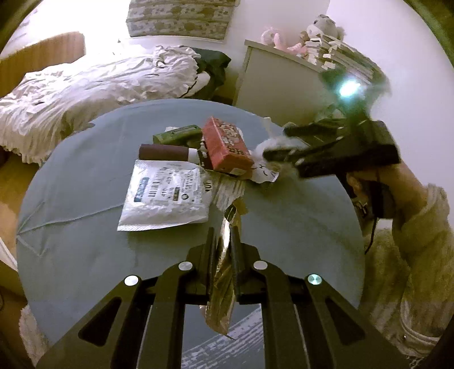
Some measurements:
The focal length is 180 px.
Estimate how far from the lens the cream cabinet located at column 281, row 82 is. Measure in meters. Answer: Estimated at 0.601m.
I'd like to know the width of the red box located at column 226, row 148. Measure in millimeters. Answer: Maybe 57mm.
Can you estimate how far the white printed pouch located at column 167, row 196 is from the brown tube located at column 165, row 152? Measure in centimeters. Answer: They're about 8.1cm apart.
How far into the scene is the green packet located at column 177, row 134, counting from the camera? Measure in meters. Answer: It's about 0.261m away.
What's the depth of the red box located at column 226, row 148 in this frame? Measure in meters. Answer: It's about 0.214m away.
